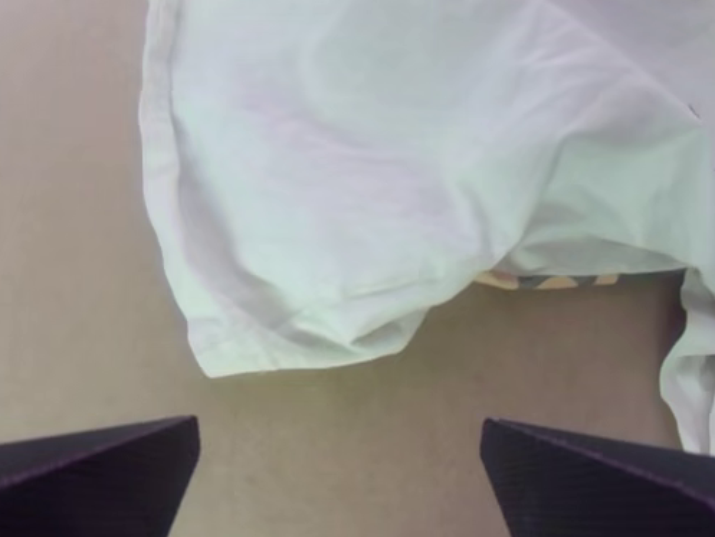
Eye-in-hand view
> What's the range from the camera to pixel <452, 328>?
That's 22.6 centimeters.
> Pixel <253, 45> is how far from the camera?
I'd estimate 22.9 centimeters.
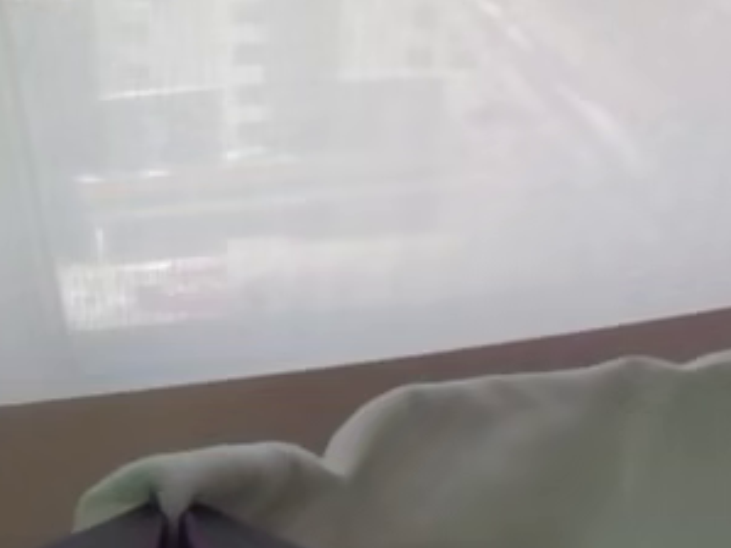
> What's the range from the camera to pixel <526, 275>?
That's 58.7 centimeters.
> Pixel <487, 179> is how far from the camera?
I'd estimate 53.1 centimeters.
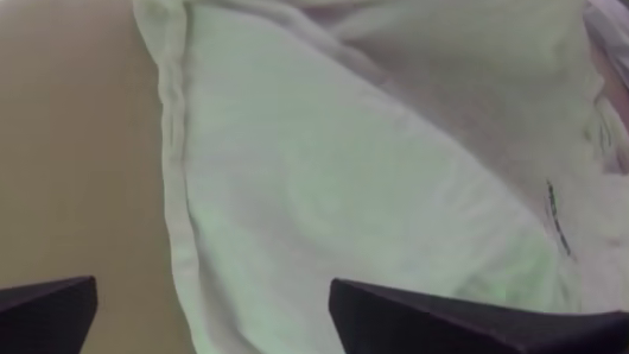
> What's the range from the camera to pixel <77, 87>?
That's 28.0 centimeters.
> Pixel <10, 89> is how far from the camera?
I'd estimate 26.2 centimeters.
